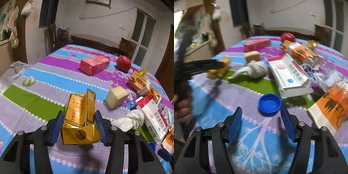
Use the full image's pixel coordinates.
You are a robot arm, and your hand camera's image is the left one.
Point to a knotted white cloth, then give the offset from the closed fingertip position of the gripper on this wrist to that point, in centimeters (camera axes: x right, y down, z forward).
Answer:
(130,120), offset (10.2, 2.5, 1.3)

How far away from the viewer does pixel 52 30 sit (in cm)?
128.7

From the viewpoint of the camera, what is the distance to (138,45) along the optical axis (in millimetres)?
1819

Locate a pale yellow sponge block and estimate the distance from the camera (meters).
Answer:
(116, 97), 0.173 meters

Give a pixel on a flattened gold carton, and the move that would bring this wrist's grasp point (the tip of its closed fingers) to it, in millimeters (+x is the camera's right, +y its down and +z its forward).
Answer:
[80,120], offset (4, 8, -14)

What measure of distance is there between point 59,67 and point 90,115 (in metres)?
0.228

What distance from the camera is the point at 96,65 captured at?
0.898 ft

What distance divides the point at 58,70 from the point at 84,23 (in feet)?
7.059

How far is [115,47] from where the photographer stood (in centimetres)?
101.4

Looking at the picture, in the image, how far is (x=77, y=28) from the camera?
1.792 m

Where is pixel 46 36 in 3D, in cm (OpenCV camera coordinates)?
(-84.3, -110.9, 135.6)

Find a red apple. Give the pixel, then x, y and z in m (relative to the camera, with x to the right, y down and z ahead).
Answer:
[123,63], at (0.176, -0.111, 0.355)

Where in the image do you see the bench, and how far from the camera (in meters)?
(39, 85), 0.196 meters

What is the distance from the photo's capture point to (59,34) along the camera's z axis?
1664 mm

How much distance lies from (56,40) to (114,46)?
1.305 m

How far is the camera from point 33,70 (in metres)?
0.243

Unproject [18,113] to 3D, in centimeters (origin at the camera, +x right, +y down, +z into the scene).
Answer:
(-14.3, 5.6, 12.1)

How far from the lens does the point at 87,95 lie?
0.453ft

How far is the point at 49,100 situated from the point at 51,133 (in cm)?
11.9

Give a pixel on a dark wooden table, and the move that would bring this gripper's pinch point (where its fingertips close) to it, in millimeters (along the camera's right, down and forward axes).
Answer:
(96, 42), offset (155, -638, 868)

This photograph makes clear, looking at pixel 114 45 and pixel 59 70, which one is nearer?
pixel 59 70

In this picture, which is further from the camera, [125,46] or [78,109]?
[125,46]

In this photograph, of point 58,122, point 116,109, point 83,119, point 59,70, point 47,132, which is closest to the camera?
point 47,132
